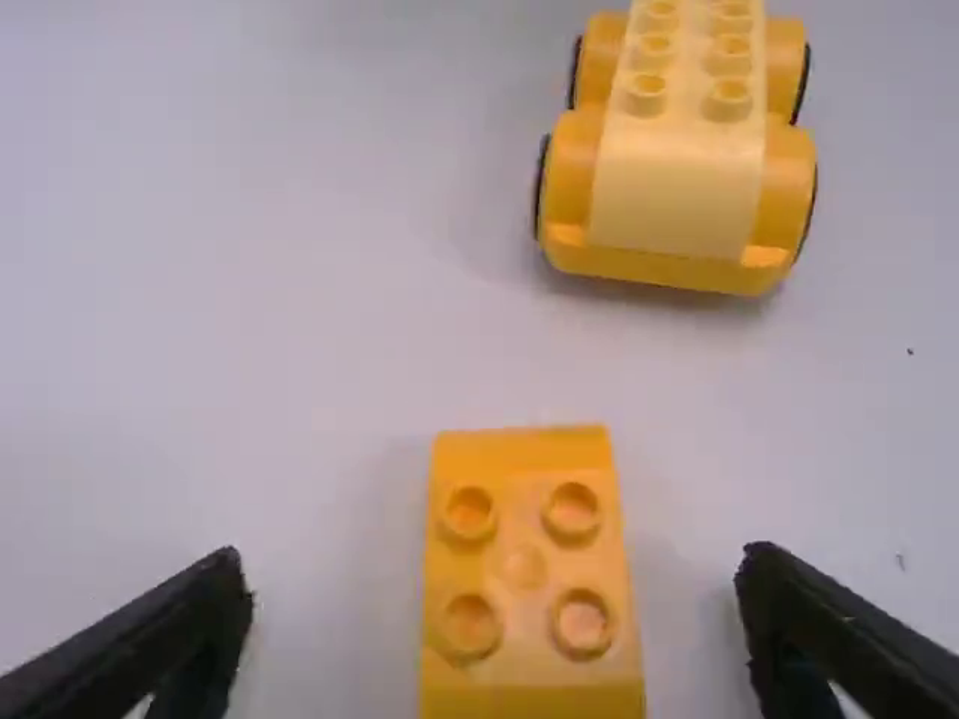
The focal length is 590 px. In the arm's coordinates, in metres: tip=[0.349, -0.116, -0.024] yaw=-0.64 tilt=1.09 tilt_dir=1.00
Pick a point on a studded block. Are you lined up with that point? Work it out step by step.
Studded block: at (525, 569)
Going straight down, the gripper lands at: (495, 577)
Error right in the picture ≈ 0.006 m
Error up in the picture ≈ -0.001 m
Picture right, in the arm's axes = (cos(yaw), sin(yaw)) = (cos(-0.64), sin(-0.64)) = (0.802, -0.597)
Picture up, in the arm's axes = (-sin(yaw), cos(yaw)) = (0.597, 0.802)
Move = error right * picture right + error up * picture up = 0.006 * (0.802, -0.597) + (-0.001) * (0.597, 0.802) = (0.004, -0.004) m
Goal = tip + move = (0.349, -0.116) + (0.004, -0.004) = (0.353, -0.120) m
Distance to move = sqrt(0.004^2 + (-0.004)^2) = 0.006 m
Lined up (within 0.02 m)? 0.006 < 0.02, so yes
